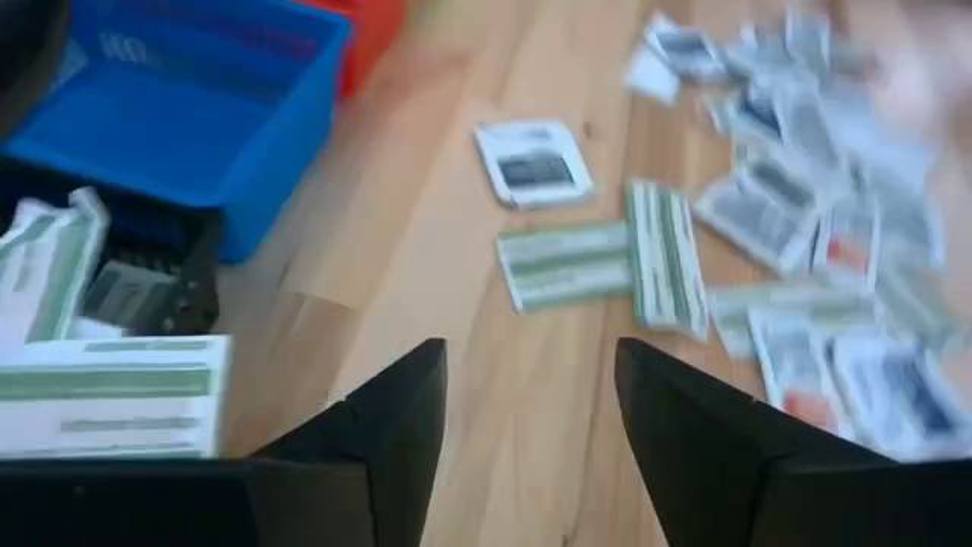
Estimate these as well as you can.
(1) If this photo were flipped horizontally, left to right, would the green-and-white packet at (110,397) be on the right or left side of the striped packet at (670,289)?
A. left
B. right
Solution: B
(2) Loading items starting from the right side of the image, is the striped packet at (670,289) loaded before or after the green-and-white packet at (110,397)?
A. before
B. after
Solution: A
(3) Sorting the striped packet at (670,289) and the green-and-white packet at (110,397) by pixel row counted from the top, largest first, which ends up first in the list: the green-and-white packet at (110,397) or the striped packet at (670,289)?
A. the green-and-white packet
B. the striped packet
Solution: A
